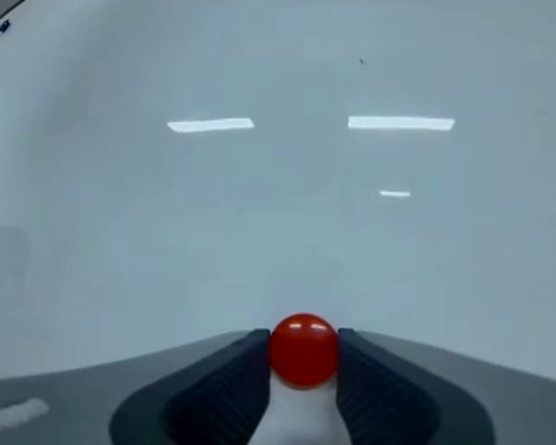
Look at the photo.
Question: The point at [319, 157] — depth?
Answer: Estimated at 12.4 cm.

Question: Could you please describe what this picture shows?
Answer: A gripper with two dark fingers is holding a shiny red ball in front of a glossy, pale surface that reflects some lights.

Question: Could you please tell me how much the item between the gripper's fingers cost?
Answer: I'm sorry, but I can't tell its price from the photo.

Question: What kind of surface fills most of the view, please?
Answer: A smooth, glossy, whitish surface.

Question: Which is farther from the spot the photo was taken from, the point at [305, 351] or point [122, 41]?
Answer: I'd go with point [122, 41].

